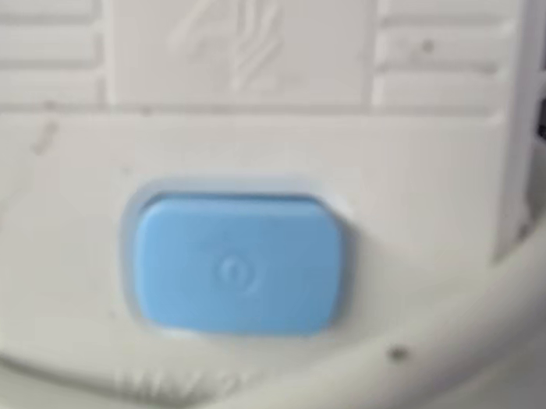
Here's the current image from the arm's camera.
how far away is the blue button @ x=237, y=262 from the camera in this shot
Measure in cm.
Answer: 5.3 centimeters.
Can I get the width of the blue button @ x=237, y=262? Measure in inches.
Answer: 0.5 inches.
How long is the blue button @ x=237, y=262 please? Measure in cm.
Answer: 2.1 centimeters.
